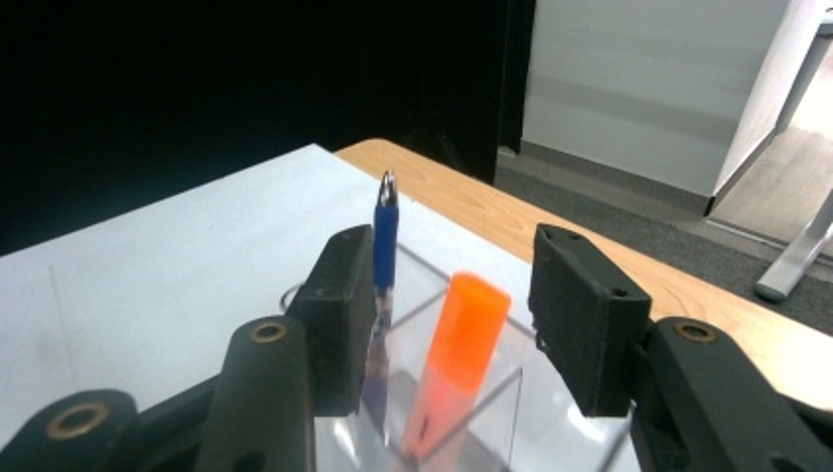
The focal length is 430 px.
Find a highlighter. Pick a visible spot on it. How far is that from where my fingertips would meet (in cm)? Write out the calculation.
Where the fingertips would meet: pixel (449, 260), depth ≈ 11.2 cm
Highlighter: pixel (476, 307), depth ≈ 15.8 cm
Ahead = object depth − fingertip depth = 15.8 − 11.2 = 4.6 cm
Right of the fingertips ≈ 1.4 cm
Down from the fingertips ≈ 2.0 cm
Distance = √(ahead² + right² + down²) = √(4.6² + 1.4² + 2.0²) = 5.2 cm
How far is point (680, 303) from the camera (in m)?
0.32
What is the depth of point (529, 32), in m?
1.66
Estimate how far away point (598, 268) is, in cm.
8.1
